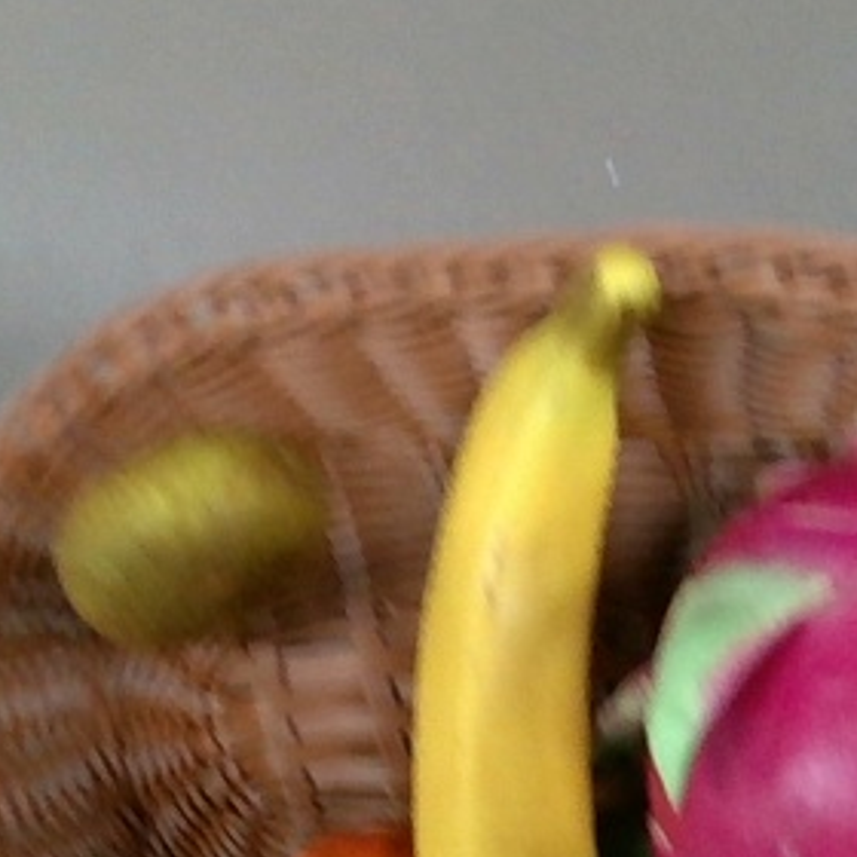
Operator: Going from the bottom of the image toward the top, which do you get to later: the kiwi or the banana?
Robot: the kiwi
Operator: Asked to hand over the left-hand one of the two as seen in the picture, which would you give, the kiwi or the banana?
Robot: the kiwi
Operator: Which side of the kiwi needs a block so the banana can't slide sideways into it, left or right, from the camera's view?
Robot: right
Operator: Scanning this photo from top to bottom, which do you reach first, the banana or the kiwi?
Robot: the kiwi
